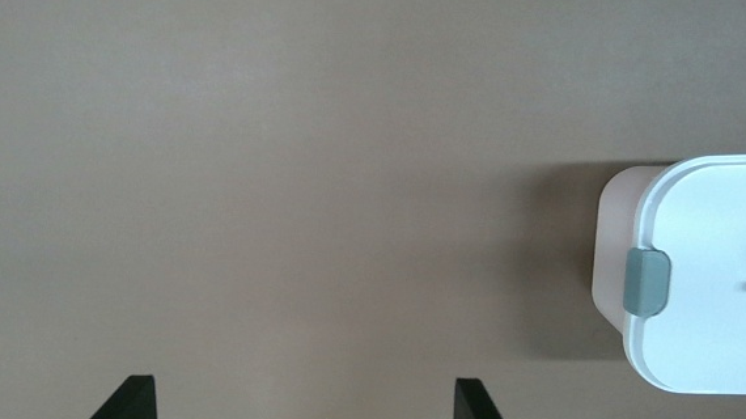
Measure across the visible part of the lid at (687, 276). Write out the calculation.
Actual size ≈ 23.0 cm
Edges: (687, 161), (687, 392)
Size in the image = 392 - 161 = 231 px
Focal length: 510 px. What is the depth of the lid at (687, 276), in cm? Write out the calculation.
Depth = focal length * actual size / size in the image = 510 * 23.0 / 231 = 50.8 cm
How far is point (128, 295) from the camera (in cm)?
66.6
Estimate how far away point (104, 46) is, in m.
0.61
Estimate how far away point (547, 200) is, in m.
0.62
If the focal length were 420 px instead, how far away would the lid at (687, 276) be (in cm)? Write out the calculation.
Depth = focal length * actual size / size in the image = 420 * 23.0 / 231 = 41.8 cm
